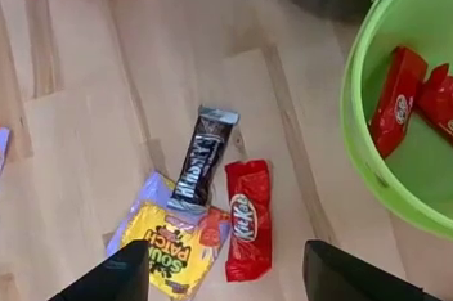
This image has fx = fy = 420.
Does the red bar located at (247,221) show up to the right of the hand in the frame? yes
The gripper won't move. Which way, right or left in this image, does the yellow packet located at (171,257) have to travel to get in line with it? right
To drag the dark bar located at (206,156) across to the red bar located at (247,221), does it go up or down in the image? down
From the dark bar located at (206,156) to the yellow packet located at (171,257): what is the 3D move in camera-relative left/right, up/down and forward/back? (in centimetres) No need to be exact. 3 centimetres left, 8 centimetres down, 1 centimetre forward
